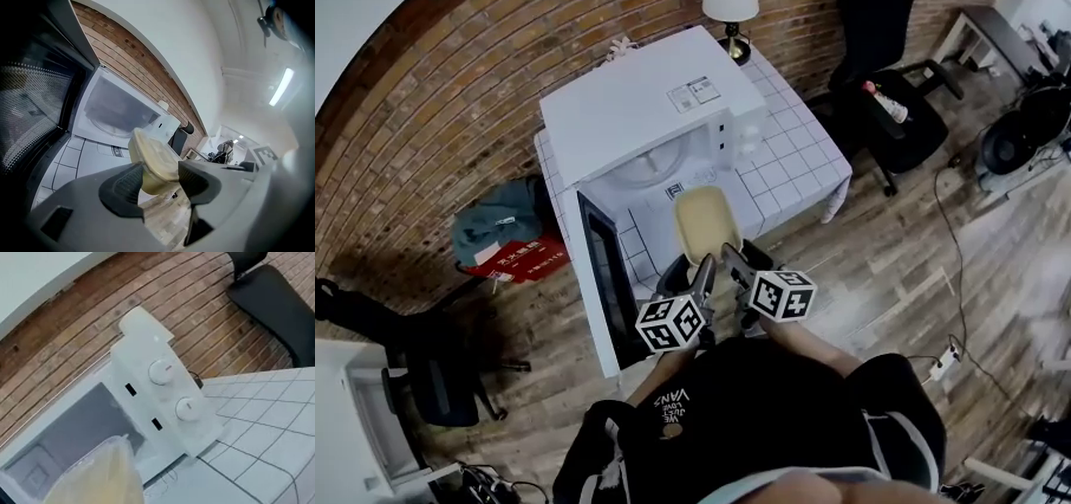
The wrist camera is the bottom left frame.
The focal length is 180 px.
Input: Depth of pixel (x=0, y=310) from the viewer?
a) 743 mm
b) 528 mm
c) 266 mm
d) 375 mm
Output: b) 528 mm
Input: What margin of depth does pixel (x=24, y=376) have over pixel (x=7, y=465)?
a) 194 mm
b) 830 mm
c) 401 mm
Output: c) 401 mm
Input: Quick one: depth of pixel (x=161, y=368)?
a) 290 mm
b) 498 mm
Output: a) 290 mm
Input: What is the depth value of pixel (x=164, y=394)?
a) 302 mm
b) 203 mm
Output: a) 302 mm
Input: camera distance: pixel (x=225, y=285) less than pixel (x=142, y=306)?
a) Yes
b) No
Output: b) No
